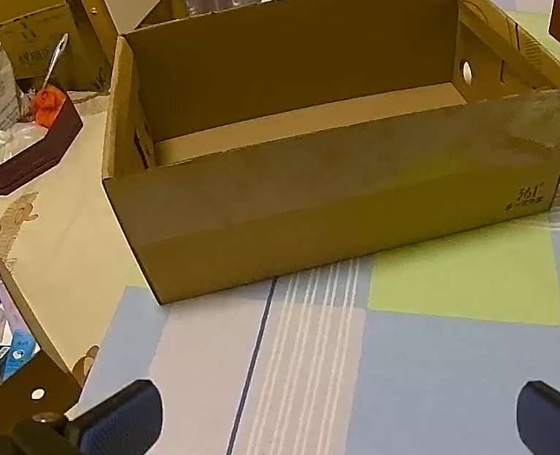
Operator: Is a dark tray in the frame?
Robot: yes
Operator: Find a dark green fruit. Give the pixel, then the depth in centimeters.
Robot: not in this picture
